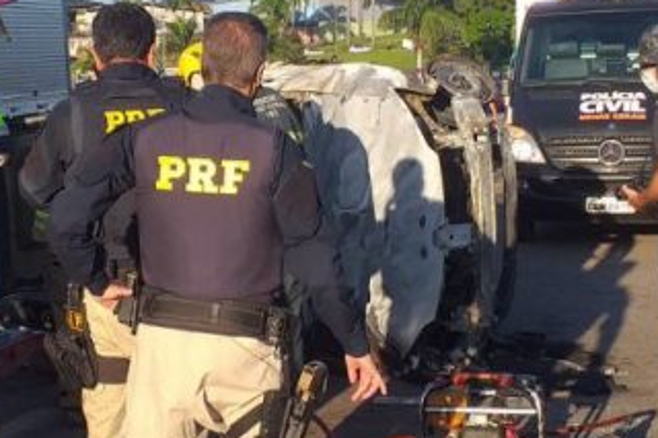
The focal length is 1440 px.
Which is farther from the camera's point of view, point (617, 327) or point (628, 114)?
point (628, 114)

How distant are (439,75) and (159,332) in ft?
15.7

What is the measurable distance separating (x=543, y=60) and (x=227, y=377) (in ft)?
36.4

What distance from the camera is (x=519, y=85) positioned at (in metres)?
14.8

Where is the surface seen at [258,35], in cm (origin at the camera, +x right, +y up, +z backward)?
(-21, 55, -431)

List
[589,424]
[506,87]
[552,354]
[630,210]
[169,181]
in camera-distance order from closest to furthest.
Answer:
[169,181]
[589,424]
[552,354]
[630,210]
[506,87]

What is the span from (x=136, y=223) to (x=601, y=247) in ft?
32.6

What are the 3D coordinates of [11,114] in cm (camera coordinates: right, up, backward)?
(-281, 93, -1267)

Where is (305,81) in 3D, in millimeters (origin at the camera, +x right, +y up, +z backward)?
(-127, 736, -7713)

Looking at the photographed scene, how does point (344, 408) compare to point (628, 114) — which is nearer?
point (344, 408)

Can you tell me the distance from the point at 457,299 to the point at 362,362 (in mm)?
3860

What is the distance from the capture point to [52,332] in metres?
5.36

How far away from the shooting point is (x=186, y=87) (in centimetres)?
557

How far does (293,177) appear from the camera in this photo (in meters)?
4.12

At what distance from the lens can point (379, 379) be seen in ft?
14.6

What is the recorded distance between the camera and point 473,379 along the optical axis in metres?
6.29

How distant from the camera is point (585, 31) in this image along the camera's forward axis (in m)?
14.7

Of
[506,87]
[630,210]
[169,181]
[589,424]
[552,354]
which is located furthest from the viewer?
[506,87]

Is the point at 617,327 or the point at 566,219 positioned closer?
the point at 617,327

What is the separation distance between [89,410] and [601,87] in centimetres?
999

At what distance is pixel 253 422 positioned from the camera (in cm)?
422

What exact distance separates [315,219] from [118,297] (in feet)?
2.30

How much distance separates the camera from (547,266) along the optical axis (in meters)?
12.6
